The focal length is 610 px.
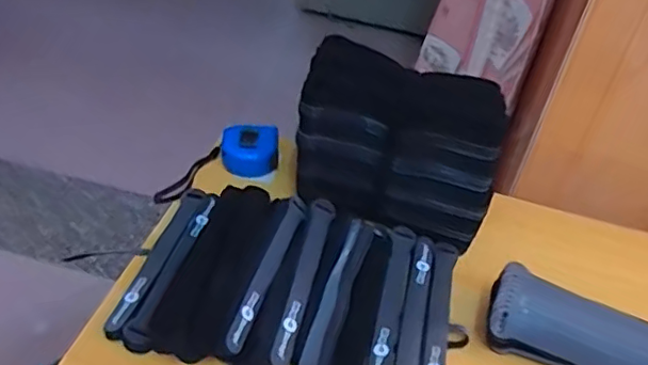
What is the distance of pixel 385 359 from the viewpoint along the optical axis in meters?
0.551

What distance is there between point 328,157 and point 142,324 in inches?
9.80

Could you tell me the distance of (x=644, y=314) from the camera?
640 mm

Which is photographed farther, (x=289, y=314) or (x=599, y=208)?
(x=599, y=208)

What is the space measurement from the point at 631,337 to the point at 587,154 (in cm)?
28.9

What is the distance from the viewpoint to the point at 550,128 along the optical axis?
766 millimetres

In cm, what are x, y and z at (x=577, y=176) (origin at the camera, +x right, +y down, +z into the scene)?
(33.2, -0.8, 80.4)

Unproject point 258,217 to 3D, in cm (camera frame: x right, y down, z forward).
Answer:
(-6.7, 3.5, 62.6)

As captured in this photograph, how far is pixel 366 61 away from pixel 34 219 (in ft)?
3.229

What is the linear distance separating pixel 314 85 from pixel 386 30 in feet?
5.028

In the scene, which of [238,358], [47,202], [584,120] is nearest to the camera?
[238,358]

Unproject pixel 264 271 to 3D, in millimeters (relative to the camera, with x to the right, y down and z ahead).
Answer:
(-56, 84, 580)

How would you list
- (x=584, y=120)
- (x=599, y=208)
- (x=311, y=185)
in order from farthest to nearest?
1. (x=599, y=208)
2. (x=584, y=120)
3. (x=311, y=185)

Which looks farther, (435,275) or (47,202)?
(47,202)

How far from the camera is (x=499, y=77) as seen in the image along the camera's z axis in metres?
0.873

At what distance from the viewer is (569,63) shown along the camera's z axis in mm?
703

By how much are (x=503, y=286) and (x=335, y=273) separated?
0.159 m

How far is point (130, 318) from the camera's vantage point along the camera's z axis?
1.821ft

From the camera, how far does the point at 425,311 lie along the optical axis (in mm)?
593

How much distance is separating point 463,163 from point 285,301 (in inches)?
8.55

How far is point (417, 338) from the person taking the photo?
0.571 m

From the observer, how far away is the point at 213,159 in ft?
2.460

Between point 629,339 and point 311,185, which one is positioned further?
point 311,185
